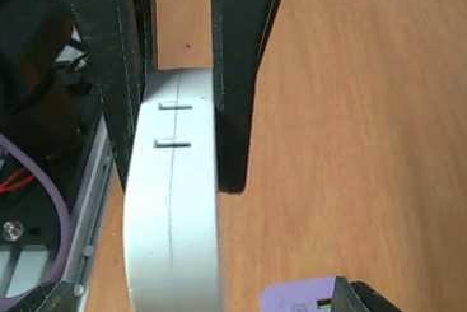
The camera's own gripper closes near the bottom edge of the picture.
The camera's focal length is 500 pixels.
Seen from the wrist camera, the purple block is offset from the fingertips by 5 centimeters right.
